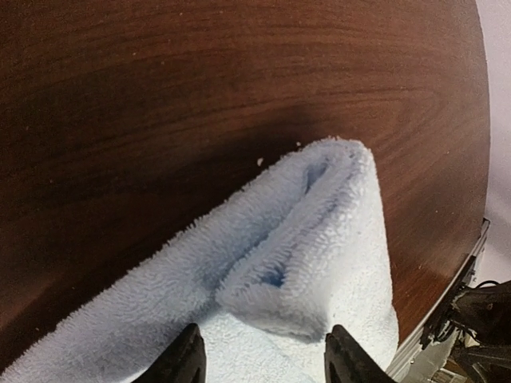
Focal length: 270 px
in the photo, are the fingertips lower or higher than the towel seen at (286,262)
lower
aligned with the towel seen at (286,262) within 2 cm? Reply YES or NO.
NO
